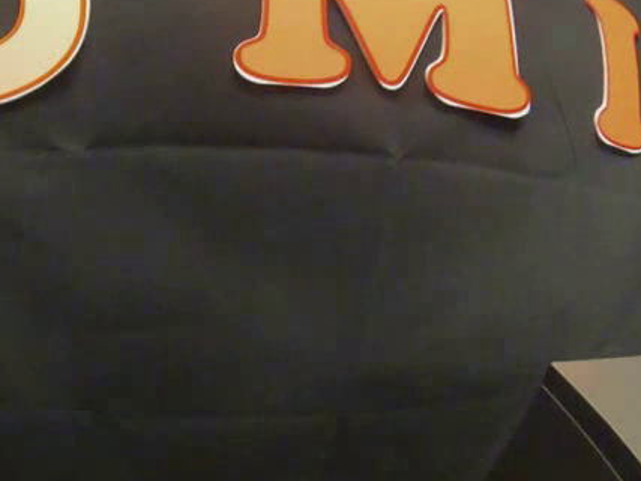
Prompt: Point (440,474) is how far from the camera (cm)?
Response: 73.8

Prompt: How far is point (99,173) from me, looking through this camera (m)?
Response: 0.476

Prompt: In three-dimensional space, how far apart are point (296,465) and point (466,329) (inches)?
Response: 12.9

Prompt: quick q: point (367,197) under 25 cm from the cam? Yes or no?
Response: no

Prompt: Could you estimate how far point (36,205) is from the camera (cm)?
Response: 46.6

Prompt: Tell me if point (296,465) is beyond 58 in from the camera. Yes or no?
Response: no

